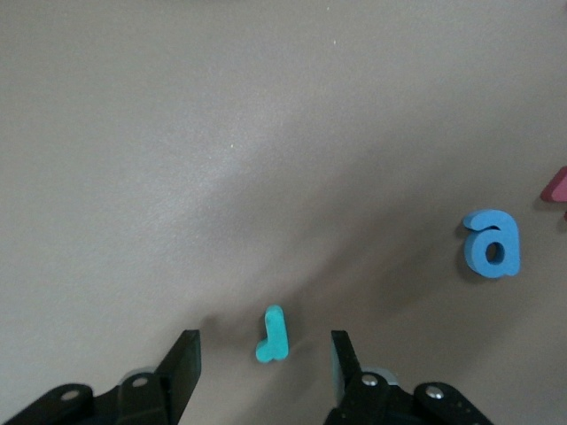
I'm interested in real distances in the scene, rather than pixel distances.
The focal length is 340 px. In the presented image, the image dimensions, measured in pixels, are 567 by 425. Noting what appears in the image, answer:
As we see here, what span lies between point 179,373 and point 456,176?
154 mm

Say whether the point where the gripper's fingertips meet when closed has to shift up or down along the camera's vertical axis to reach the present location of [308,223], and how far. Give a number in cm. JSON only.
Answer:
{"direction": "up", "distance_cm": 5.9}

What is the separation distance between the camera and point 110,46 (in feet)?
0.541

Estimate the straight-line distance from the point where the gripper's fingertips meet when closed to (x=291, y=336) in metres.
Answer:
0.017

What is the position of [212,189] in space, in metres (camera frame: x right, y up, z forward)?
(-0.037, 0.013, 0.170)

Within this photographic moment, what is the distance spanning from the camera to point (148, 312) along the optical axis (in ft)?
0.567

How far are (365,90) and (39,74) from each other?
159 mm

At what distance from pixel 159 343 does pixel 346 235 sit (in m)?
0.109

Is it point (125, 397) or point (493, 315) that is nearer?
point (125, 397)

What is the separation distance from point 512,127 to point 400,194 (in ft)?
0.212

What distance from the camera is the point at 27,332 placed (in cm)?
17.3

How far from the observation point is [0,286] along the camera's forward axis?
0.562ft

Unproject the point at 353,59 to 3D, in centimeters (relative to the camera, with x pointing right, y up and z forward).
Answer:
(3.3, 7.6, 16.7)

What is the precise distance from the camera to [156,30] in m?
0.165

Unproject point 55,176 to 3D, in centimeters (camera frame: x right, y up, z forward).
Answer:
(-11.4, 2.0, 16.8)

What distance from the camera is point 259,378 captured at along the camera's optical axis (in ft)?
0.577

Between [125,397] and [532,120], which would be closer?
[125,397]

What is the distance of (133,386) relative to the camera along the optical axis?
4.32 inches

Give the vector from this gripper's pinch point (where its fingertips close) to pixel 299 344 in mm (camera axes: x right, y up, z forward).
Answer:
(17, -3, 11)

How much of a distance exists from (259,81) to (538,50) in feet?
0.453

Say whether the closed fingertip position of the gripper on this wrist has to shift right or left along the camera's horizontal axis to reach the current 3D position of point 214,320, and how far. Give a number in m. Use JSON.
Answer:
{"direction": "left", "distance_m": 0.026}

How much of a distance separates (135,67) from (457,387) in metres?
0.230

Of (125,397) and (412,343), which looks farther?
(412,343)

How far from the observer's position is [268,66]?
0.546 feet

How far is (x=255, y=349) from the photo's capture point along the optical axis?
17.1 centimetres
